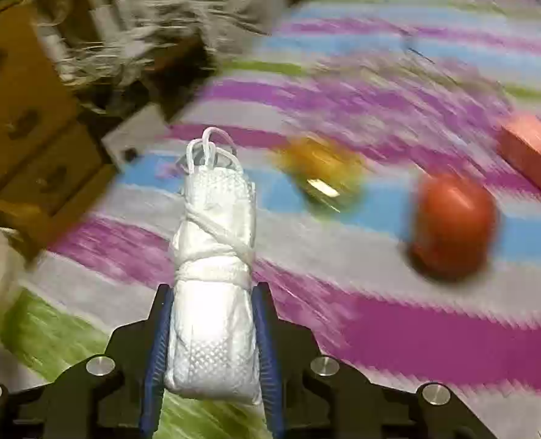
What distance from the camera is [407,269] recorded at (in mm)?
273

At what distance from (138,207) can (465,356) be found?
0.337 metres

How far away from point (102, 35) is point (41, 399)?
152.1cm

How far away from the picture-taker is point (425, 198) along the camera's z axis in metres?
0.246

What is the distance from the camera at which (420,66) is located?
1.677ft

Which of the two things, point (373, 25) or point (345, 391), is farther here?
point (373, 25)

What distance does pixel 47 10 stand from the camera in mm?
1020

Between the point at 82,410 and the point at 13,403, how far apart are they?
2.0 cm

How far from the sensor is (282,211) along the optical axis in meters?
0.343

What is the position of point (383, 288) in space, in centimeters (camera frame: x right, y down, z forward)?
(8.3, 5.1, 26.4)

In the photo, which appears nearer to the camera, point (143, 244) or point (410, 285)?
point (410, 285)

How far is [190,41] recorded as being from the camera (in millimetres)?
1197

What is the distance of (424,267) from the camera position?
0.884 ft

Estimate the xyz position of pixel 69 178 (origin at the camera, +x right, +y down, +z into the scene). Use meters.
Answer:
(-0.573, -0.114, 0.964)

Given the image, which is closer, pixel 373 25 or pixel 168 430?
pixel 168 430

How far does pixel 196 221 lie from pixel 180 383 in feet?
0.182

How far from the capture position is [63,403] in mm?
63
